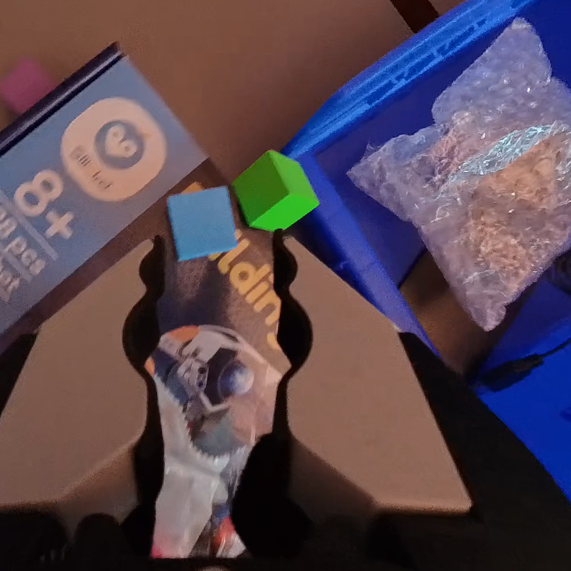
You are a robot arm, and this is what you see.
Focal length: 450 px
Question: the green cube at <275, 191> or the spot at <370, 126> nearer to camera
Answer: the green cube at <275, 191>

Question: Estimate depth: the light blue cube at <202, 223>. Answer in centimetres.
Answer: 18.2 cm

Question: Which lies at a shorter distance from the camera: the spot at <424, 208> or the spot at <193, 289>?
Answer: the spot at <193, 289>

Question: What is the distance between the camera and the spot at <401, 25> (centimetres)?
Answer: 29.1 cm

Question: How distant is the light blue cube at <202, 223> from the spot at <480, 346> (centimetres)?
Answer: 21.2 cm

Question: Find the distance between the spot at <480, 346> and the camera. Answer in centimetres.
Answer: 31.1 cm

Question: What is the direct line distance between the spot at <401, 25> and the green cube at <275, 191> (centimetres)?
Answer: 17.0 cm

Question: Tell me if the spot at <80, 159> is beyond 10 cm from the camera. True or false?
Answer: true

